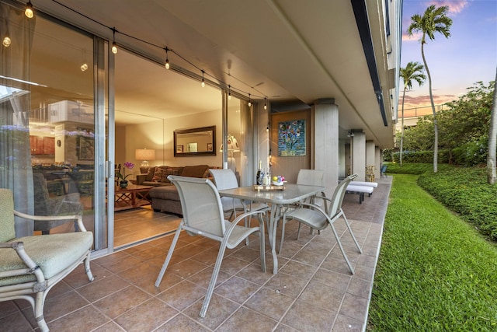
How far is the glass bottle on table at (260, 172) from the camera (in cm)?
279.1
